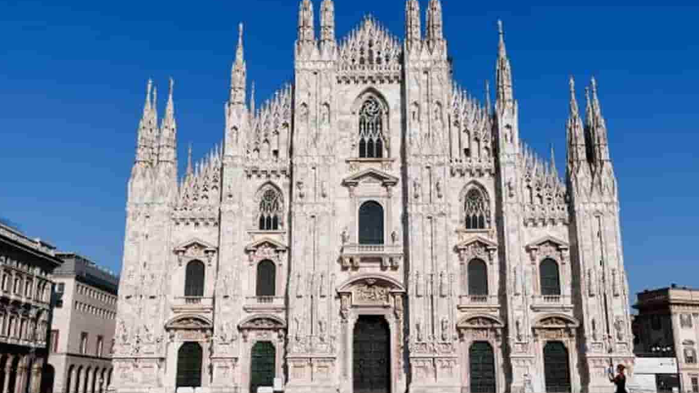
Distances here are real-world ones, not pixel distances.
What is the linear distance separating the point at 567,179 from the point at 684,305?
29176mm

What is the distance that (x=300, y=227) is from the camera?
4164 cm

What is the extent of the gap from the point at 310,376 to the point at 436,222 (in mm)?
10601

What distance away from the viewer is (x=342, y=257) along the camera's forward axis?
137ft

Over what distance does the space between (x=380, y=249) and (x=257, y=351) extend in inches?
338

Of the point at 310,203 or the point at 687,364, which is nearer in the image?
the point at 310,203

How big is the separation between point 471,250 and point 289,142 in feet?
39.5

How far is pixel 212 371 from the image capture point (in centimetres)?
4015

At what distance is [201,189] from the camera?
43238 millimetres

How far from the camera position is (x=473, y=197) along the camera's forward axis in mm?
42881

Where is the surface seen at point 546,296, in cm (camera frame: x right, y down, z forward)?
(1058, 536, 4099)

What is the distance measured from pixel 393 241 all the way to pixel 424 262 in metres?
2.19

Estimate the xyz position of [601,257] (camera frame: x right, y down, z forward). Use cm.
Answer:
(1338, 325, 4044)

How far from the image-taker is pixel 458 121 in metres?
43.9

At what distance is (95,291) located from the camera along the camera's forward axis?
225 ft

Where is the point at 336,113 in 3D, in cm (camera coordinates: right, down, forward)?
(-74, -479, 4399)

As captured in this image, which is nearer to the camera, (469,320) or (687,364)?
(469,320)

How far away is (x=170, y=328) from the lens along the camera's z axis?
135 ft

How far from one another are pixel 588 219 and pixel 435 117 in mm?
10109

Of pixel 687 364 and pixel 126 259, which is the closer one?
pixel 126 259

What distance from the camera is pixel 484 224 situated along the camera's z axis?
42290 millimetres
